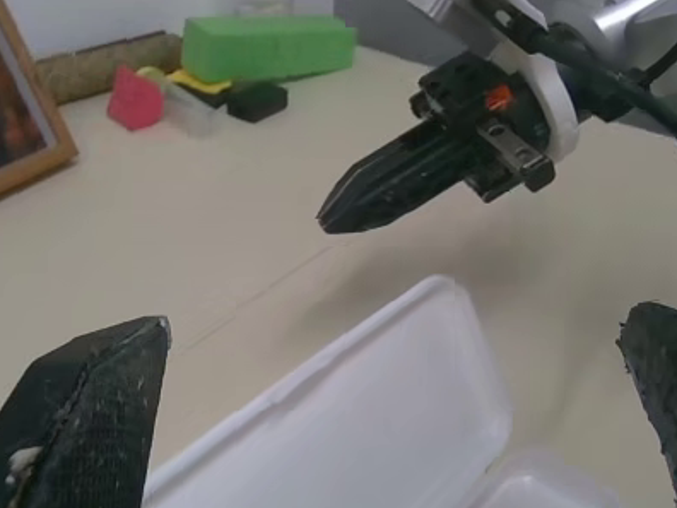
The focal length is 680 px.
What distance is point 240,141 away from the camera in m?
0.634

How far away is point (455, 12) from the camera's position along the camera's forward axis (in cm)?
27.6

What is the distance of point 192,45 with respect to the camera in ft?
2.433

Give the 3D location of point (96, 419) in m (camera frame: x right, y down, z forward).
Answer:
(-0.026, 0.018, 0.073)

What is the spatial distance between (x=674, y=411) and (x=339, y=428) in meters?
0.189

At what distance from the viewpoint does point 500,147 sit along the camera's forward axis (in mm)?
312

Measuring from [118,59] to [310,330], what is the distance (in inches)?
19.64

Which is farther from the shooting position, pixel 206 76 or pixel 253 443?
pixel 206 76

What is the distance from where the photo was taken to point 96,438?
0.072 metres

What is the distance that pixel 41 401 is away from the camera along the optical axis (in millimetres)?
70

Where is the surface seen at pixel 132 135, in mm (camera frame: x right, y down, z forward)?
(-193, -111, 645)

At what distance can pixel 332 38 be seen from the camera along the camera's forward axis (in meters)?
0.818

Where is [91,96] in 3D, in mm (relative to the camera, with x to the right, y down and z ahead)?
(-263, -168, 732)

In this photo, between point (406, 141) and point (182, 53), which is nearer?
point (406, 141)

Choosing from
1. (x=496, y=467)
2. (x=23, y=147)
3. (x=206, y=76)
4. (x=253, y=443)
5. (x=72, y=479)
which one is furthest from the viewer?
(x=206, y=76)

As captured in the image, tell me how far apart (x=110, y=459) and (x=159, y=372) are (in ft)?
0.070

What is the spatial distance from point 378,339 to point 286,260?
19.8 cm

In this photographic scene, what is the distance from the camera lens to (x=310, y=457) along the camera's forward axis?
9.98 inches

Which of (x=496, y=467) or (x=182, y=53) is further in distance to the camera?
(x=182, y=53)

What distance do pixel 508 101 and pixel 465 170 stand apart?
0.123ft

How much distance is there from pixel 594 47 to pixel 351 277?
210 mm

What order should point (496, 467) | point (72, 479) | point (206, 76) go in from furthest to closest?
1. point (206, 76)
2. point (496, 467)
3. point (72, 479)

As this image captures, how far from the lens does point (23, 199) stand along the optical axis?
54.2 centimetres
